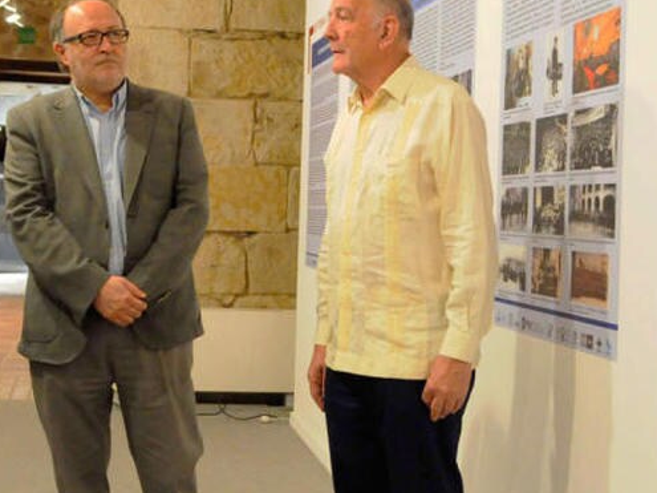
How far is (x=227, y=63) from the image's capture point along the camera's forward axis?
6.52 meters

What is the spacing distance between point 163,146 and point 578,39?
1175mm

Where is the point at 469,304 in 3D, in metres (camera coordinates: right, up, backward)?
(0.29, -0.12, -2.18)

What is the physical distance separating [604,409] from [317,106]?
3.23 m

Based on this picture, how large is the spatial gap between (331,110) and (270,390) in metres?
2.38

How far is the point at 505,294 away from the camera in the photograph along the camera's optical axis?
2863 mm

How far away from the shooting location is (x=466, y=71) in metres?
3.20

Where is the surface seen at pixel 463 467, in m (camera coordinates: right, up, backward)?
(0.39, -0.64, -3.12)

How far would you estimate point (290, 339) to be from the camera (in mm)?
6683

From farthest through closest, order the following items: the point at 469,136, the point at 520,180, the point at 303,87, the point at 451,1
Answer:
the point at 303,87
the point at 451,1
the point at 520,180
the point at 469,136

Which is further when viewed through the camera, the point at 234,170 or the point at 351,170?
the point at 234,170

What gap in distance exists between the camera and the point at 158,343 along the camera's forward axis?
9.42 feet

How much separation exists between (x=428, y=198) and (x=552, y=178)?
0.44 metres

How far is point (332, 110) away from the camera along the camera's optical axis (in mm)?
4892

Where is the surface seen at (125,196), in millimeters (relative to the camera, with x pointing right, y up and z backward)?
(-568, 141, -2899)

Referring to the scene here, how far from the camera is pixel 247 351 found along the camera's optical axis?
6.64 metres

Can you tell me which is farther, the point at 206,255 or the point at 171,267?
the point at 206,255

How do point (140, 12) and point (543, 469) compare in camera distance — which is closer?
point (543, 469)

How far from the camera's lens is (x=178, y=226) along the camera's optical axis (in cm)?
290

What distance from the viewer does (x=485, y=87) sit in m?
3.04

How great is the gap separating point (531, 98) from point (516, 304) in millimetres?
538

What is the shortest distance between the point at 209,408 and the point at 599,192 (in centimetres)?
455

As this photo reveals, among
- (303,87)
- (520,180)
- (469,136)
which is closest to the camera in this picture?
(469,136)
